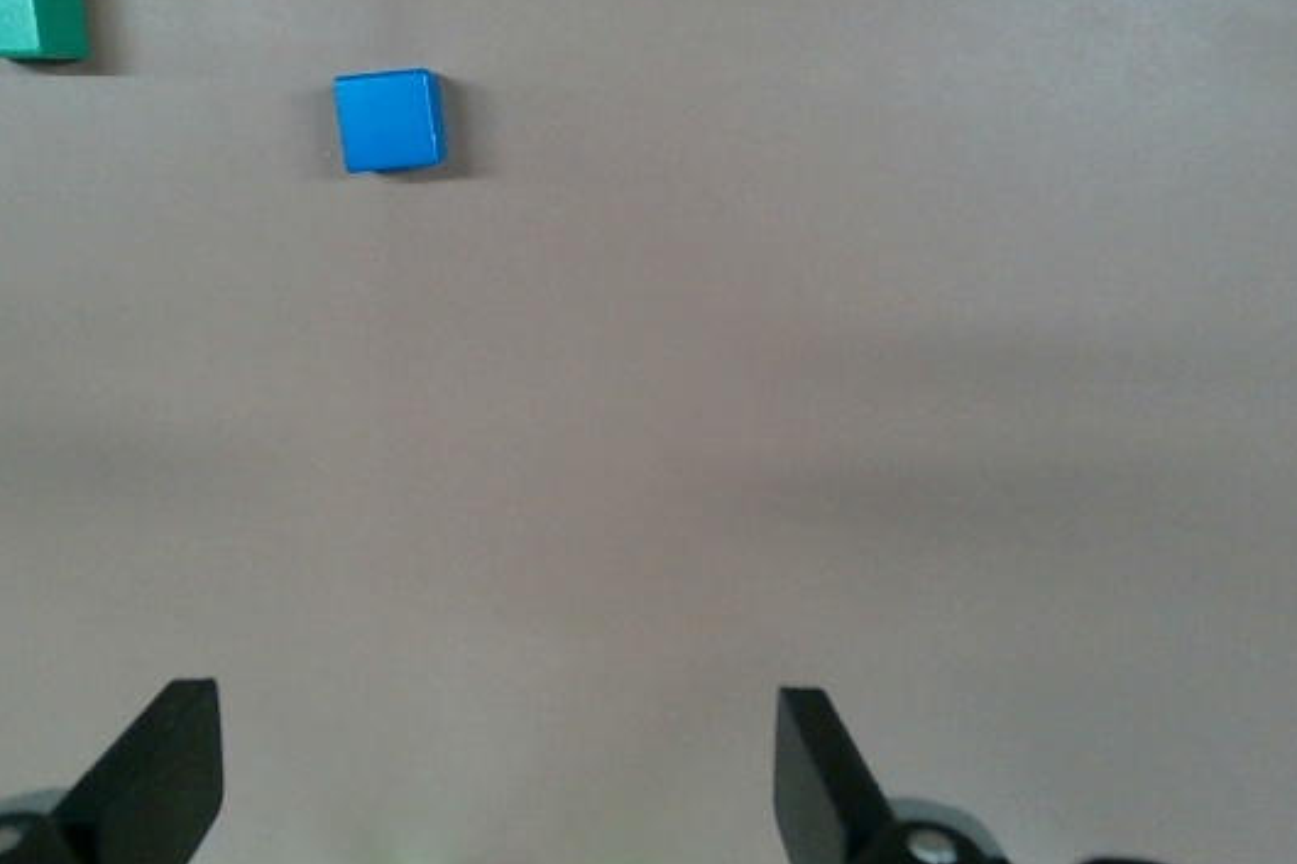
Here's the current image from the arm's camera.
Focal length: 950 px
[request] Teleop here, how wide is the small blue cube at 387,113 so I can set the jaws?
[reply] about 53 mm
